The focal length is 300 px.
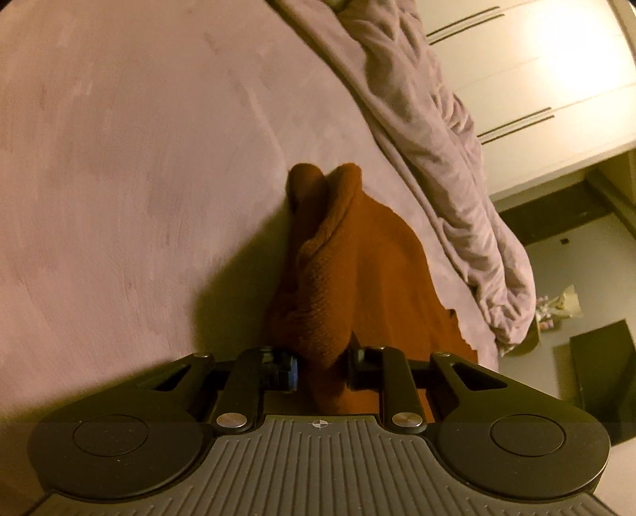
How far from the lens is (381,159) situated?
0.45 metres

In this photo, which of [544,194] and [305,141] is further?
[544,194]

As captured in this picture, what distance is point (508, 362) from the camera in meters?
2.11

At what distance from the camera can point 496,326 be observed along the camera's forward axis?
765 millimetres

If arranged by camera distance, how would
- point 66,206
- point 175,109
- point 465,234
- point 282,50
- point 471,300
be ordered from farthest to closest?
point 471,300, point 465,234, point 282,50, point 175,109, point 66,206

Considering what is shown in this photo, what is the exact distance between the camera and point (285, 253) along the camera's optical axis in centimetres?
19.9

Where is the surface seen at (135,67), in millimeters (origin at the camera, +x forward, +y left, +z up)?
(136, 118, 126)

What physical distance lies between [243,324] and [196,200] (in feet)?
0.24

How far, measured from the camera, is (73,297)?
0.289ft

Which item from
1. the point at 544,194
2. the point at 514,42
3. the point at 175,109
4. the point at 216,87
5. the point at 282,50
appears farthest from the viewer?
the point at 544,194

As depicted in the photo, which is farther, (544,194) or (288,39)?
(544,194)

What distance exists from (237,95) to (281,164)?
7.2 cm

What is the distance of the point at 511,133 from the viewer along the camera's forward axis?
1716mm

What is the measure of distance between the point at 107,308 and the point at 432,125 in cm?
56.3

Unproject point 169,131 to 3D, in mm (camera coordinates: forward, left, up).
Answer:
(151, 88, 78)

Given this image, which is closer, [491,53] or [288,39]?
[288,39]

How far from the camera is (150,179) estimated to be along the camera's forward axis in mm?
135

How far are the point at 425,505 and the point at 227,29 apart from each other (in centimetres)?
36.1

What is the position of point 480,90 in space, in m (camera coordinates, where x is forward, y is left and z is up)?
(1.621, -1.150, 1.208)

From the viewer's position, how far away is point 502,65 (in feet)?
4.69

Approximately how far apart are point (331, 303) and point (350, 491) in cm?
9.2

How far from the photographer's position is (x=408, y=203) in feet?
1.55

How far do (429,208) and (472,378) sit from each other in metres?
0.51
